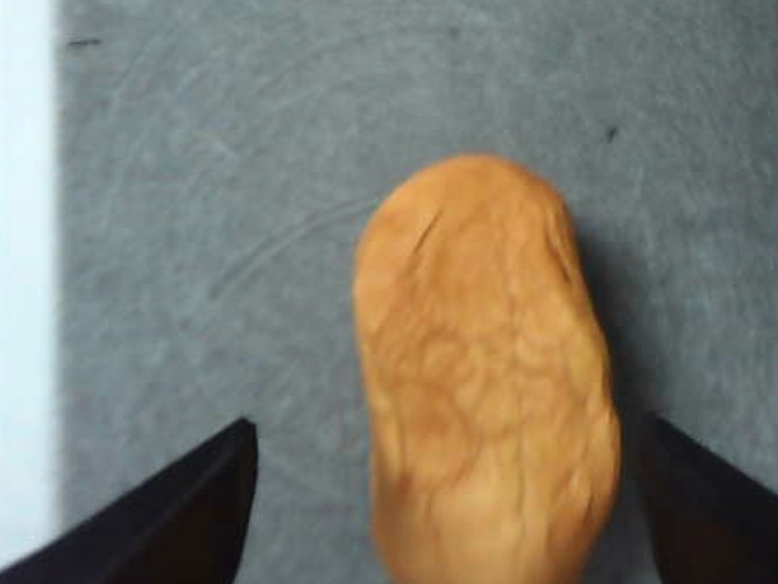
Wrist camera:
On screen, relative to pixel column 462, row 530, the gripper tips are higher.
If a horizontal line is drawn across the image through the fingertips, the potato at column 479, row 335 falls above it.
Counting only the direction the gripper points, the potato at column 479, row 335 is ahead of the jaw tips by 2.6cm.
